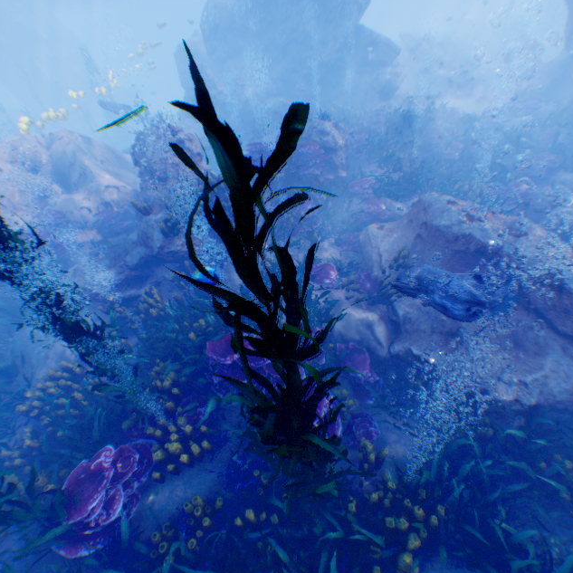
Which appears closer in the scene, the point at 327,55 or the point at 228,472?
the point at 228,472

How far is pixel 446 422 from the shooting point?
21.4 ft

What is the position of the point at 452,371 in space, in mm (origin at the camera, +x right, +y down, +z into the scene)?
(3559, 1824, 6221)

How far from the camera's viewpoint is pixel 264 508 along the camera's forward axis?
5.37 m

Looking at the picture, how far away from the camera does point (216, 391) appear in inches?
249

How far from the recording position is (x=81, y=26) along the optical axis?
217 feet

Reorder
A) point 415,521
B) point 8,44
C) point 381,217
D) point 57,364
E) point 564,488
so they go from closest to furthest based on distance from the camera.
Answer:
point 415,521, point 564,488, point 57,364, point 381,217, point 8,44

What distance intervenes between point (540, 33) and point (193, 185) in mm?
46130

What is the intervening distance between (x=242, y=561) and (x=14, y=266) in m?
5.41

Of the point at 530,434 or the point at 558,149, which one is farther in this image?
the point at 558,149

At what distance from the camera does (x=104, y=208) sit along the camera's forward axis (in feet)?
40.7

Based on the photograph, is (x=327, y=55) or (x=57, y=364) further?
(x=327, y=55)

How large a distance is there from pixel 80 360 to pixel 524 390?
424 inches

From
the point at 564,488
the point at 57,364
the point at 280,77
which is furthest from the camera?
the point at 280,77

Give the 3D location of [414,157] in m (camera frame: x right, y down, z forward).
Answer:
(6.06, -6.11, 13.72)

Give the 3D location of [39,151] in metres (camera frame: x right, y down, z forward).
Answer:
(-11.57, -6.32, 13.57)

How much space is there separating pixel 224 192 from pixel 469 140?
1337cm

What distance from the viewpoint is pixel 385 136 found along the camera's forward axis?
12635 mm

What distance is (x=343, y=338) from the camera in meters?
7.84

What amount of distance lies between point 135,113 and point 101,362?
15.4 ft

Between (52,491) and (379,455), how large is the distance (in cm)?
569

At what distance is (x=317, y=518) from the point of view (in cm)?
472

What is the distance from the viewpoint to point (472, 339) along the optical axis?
244 inches
